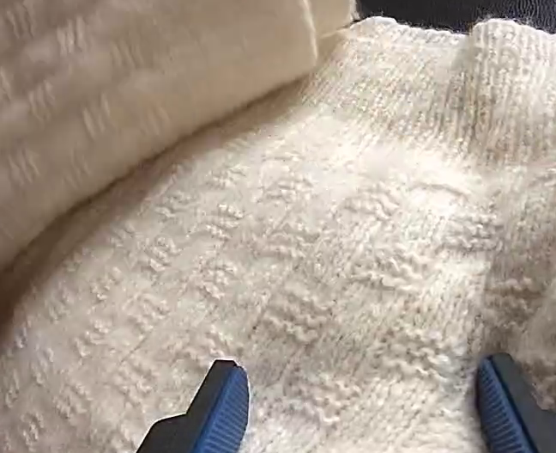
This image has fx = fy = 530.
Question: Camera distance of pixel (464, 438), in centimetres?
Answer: I'd estimate 9.4 cm.

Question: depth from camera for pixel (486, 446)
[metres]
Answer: Depth: 0.091 m.

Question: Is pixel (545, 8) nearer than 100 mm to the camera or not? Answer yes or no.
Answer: no

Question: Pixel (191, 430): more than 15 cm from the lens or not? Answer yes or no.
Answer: no

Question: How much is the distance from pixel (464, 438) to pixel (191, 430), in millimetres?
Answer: About 53 mm, straight-line.

